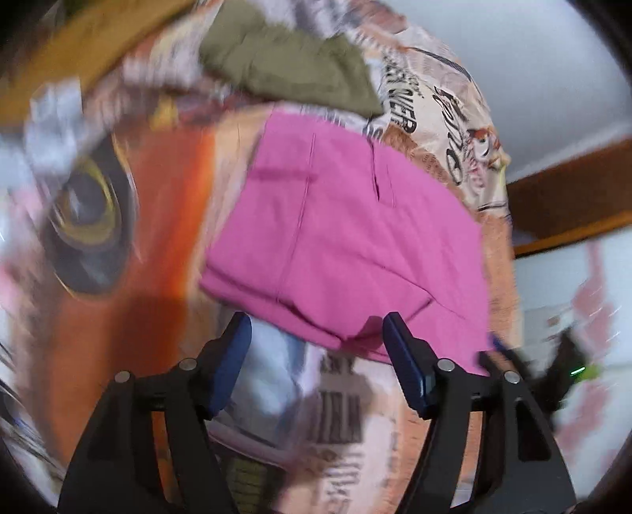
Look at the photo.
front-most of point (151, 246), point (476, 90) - Point (151, 246)
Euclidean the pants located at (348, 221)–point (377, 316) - 62 mm
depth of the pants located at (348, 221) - 152 mm
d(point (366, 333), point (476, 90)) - 755 mm
